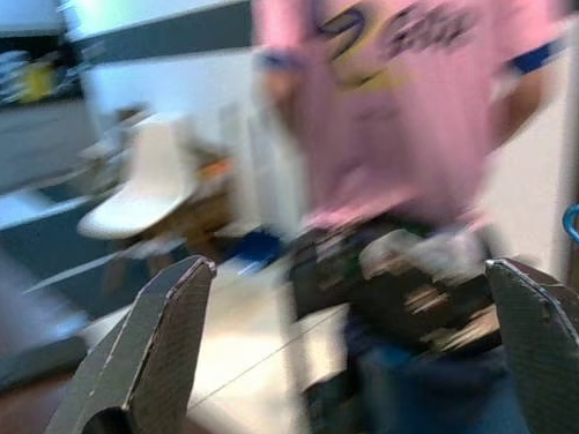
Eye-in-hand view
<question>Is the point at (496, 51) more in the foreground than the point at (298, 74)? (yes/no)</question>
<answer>Yes.</answer>
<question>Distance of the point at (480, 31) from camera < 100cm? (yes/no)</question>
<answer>Yes.</answer>
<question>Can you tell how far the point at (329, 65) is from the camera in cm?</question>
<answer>The camera depth at the point at (329, 65) is 78.1cm.</answer>
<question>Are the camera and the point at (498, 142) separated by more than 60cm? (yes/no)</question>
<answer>Yes.</answer>
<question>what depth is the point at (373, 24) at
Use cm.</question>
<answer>The camera is separated from the point at (373, 24) by 71.4cm.</answer>
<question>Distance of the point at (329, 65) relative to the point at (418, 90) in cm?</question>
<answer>A string stretched from the point at (418, 90) to the point at (329, 65) would measure 15.6cm.</answer>
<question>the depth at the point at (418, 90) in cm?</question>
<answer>In camera coordinates, the point at (418, 90) has a depth of 72.7cm.</answer>
